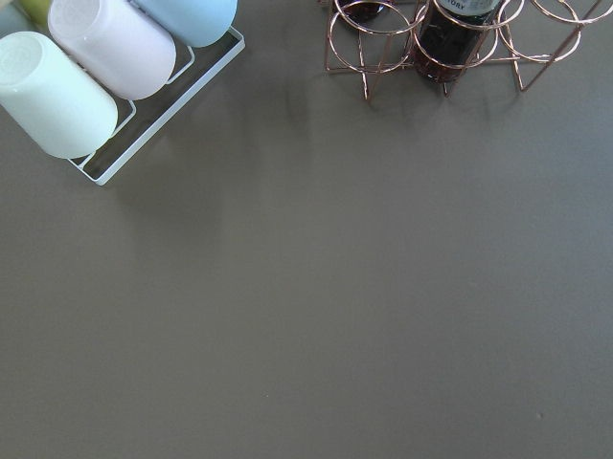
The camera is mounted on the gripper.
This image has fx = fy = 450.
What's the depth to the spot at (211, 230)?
Looks like 0.437 m.
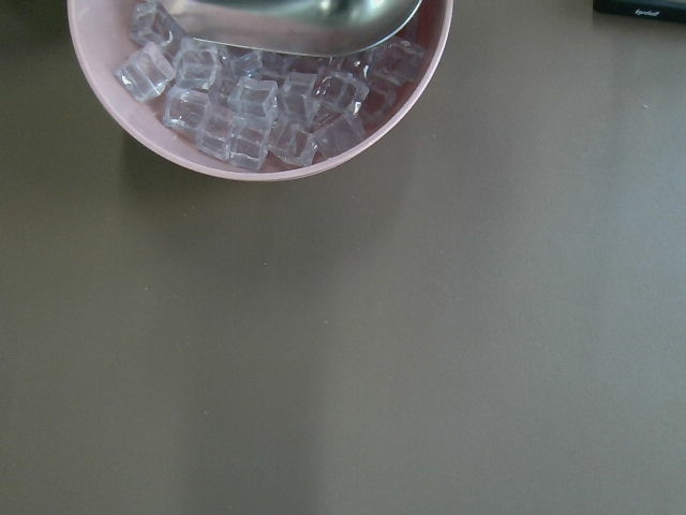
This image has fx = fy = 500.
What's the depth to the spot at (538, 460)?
Looks like 0.330 m.
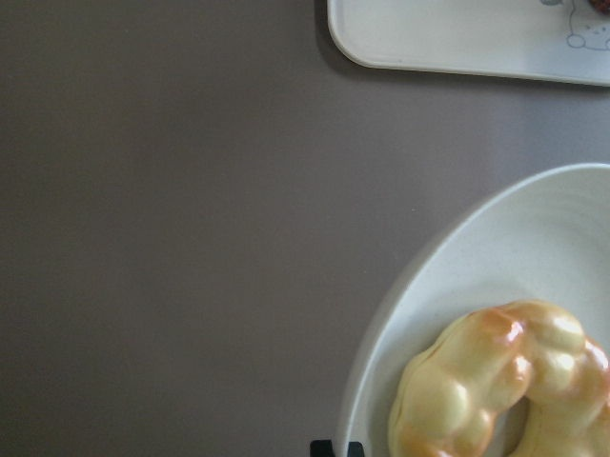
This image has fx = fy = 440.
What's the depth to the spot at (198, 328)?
Looks like 0.290 m.
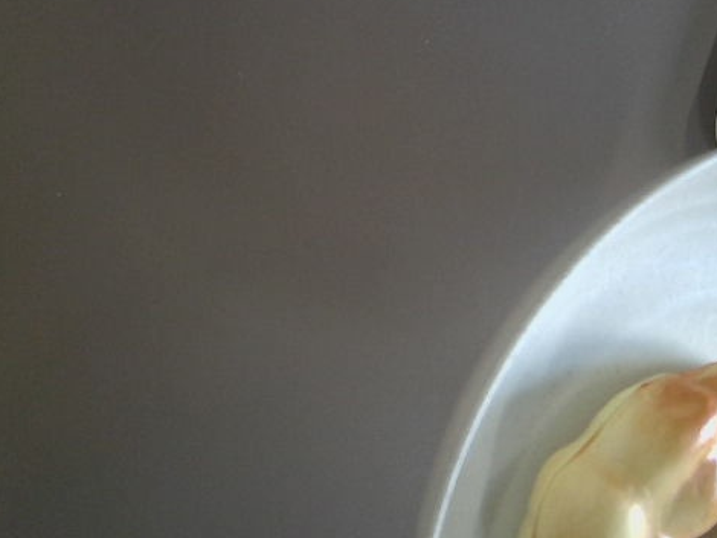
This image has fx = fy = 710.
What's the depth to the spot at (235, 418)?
Looks like 0.306 m.
